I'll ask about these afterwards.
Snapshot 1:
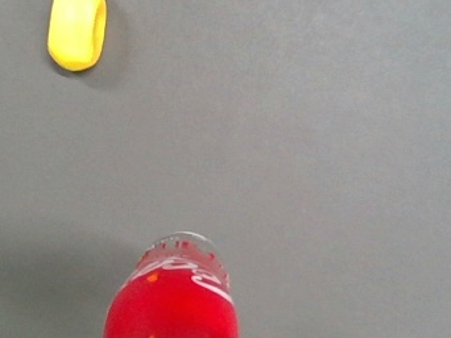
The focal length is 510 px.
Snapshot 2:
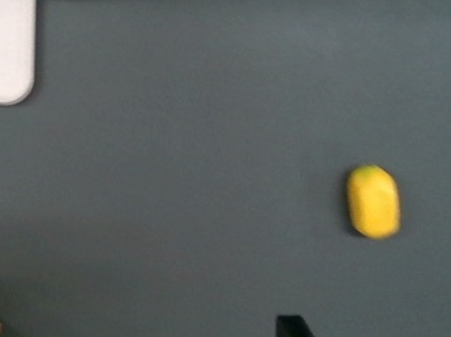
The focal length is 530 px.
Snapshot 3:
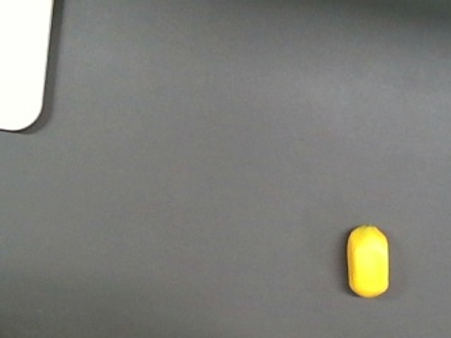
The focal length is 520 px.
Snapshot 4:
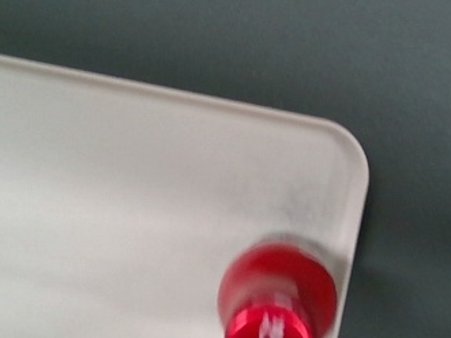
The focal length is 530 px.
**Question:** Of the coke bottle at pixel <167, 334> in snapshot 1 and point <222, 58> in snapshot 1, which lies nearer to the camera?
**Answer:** coke bottle at pixel <167, 334> in snapshot 1

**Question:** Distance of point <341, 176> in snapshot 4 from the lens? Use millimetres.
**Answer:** 327

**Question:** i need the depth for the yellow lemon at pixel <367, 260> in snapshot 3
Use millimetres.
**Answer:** 558

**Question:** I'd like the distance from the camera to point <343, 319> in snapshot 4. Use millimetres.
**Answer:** 322

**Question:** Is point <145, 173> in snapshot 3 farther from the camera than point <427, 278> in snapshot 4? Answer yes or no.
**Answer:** yes

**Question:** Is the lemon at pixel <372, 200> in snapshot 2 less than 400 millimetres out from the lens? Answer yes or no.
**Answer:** no

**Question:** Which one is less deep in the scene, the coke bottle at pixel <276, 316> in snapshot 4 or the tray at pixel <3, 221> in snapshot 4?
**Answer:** coke bottle

